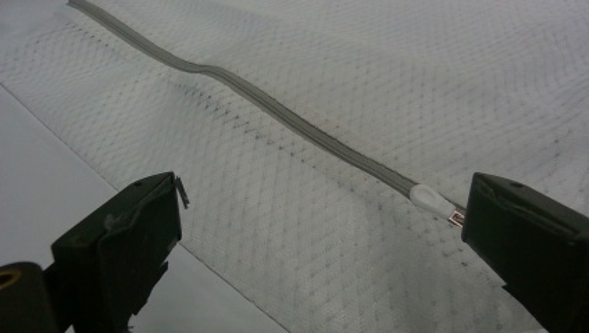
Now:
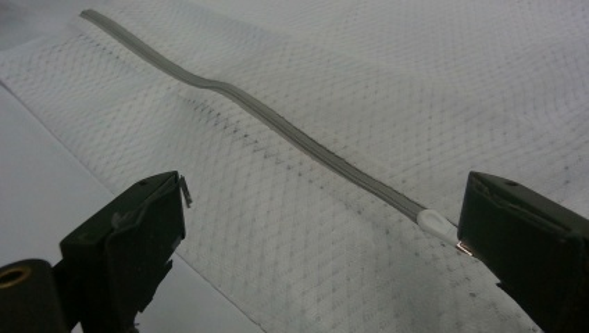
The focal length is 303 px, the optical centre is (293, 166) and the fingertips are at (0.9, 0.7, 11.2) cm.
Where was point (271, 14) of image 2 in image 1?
out of view
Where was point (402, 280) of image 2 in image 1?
[395, 254]
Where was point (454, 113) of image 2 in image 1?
[446, 91]
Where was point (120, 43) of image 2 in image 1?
[108, 31]
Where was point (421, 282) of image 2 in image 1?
[414, 254]
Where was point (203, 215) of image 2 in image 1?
[195, 196]
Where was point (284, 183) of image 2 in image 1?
[276, 163]
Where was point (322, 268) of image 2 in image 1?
[316, 244]
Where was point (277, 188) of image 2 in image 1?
[269, 167]
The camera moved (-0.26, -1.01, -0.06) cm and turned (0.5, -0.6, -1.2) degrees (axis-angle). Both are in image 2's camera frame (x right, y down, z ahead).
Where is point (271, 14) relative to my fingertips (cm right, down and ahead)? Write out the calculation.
Same point in image 1: out of view, so can't triangulate
Depth by eye: about 26.5 cm
Right of the camera = (x - centre x) * depth / focal length = (271 - 293) * 26.5 / 303 = -1.9 cm
Down from the camera = (y - centre y) * depth / focal length = (14 - 166) * 26.5 / 303 = -13.3 cm
From the fingertips = (right, down, depth) - fingertips = (-1.9, -13.3, 26.5) - (0.9, 0.7, 11.2) = (-2.8, -14.0, 15.3) cm
If I closed now, would that point be between the fingertips? no
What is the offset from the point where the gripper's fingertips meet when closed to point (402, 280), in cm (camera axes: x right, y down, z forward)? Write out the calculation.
Same point in image 1: (395, 254)
Lens distortion: small
Corrected for the turn = (395, 254) rotated by (-0.5, 0.6, 1.2) degrees = (397, 259)
Shift in y = 259 - 280 = -21 px
Pixels from centre = 259 - 166 = 93 px
Depth = (focal length * move down - pixels from centre * move ahead) / shift = (303 * (-1.01) - 93 * (-0.06)) / (-21) = (-306.03 - (-5.58)) / (-21) = -300.45 / (-21) = 14.3 cm
Right of the camera = (x - centre x) * depth / focal length = (402 - 293) * 14.3 / 303 = 5.1 cm
Down from the camera = (y - centre y) * depth / focal length = (280 - 166) * 14.3 / 303 = 5.4 cm
From the fingertips = (right, down, depth) - fingertips = (5.1, 5.4, 14.3) - (0.9, 0.7, 11.2) = (4.2, 4.7, 3.1) cm
If I closed now, would that point be between the fingertips? no
